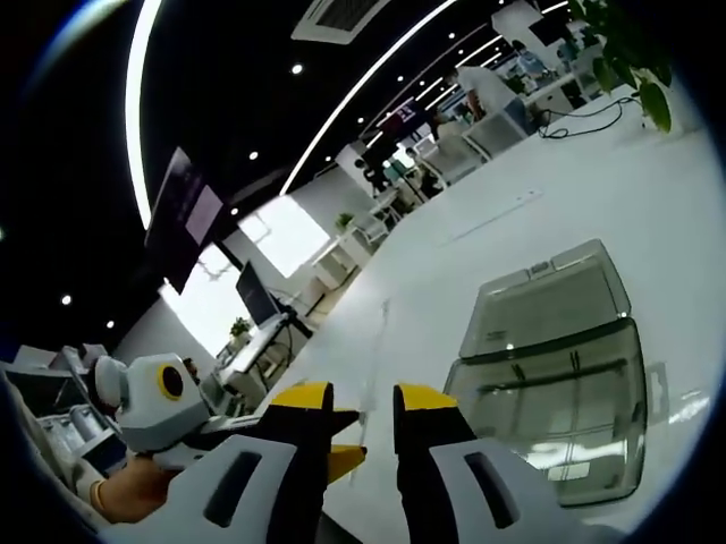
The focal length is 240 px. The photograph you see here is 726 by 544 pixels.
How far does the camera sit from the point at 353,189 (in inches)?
231.10

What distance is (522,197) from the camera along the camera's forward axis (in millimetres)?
410

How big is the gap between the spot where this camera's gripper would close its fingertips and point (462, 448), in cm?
7.5

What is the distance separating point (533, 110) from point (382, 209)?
264.5 cm

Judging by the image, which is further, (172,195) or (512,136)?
(512,136)

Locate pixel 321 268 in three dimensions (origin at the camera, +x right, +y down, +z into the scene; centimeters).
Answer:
(-82.4, -18.4, 466.9)

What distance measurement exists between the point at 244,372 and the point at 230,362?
7.505 ft

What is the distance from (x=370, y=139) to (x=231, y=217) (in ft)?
12.774

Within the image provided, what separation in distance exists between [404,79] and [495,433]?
6104 millimetres

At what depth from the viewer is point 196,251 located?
2.538ft

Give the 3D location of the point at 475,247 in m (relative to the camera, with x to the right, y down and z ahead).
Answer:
(0.214, -0.057, 0.421)

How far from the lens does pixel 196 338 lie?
11.580 ft

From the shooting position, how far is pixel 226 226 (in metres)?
4.553

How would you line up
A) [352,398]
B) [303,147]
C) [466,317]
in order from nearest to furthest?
[466,317], [352,398], [303,147]

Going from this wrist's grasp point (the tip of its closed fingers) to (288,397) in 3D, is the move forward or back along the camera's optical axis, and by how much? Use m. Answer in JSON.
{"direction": "back", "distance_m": 0.038}

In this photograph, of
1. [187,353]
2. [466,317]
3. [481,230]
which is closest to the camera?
[466,317]

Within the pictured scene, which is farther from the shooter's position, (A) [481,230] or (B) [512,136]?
(B) [512,136]

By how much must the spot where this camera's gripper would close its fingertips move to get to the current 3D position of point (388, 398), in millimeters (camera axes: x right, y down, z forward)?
(29, 96, 159)

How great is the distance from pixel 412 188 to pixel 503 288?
3.780 metres

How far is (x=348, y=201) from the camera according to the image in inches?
228.22

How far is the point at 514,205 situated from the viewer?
1.357 feet

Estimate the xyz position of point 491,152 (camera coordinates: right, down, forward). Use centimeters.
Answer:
(97.1, -94.8, 145.4)

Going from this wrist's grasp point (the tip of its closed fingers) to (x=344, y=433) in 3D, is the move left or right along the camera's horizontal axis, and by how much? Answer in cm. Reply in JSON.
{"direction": "left", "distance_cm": 3.1}

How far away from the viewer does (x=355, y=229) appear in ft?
12.214

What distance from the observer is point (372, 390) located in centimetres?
32.1

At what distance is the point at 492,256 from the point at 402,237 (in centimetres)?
59.2

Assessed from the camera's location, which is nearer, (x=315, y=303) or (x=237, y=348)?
(x=237, y=348)
